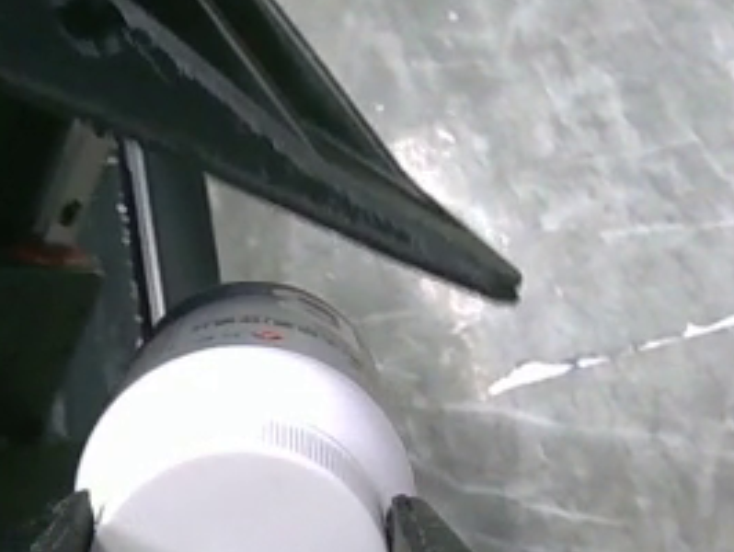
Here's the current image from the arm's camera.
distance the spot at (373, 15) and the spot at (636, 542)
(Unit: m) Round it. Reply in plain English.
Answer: About 0.23 m, straight-line.
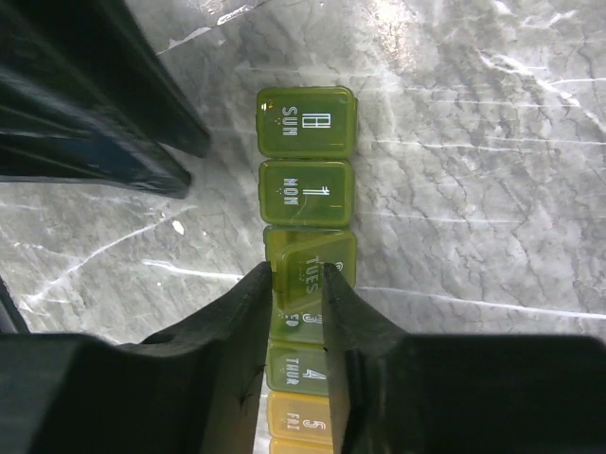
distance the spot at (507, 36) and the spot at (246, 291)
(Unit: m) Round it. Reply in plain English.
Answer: About 0.15 m, straight-line.
